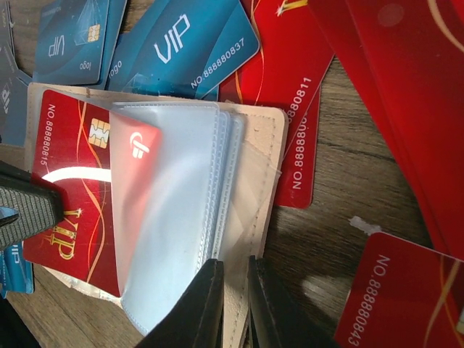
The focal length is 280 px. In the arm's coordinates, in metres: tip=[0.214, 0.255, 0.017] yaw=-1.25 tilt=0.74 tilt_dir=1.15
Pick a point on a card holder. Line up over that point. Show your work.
Card holder: pixel (258, 181)
Spot straight below the gripper: (239, 274)
Gap right in the picture ≈ 0.009 m
Gap up in the picture ≈ 0.032 m
Picture right, in the arm's axes = (cos(yaw), sin(yaw)) = (cos(-1.25), sin(-1.25)) = (0.315, -0.949)
Picture up, in the arm's axes = (-sin(yaw), cos(yaw)) = (0.949, 0.315)
Move = gap right · picture right + gap up · picture up = 0.009 · (0.315, -0.949) + 0.032 · (0.949, 0.315) = (0.033, 0.002) m
Goal = tip + move = (0.214, 0.255) + (0.033, 0.002) = (0.247, 0.257) m
Distance to move = √(0.033² + 0.002²) = 0.033 m
Lined up before moving (within 0.02 m)? 0.033 ≥ 0.02, so no
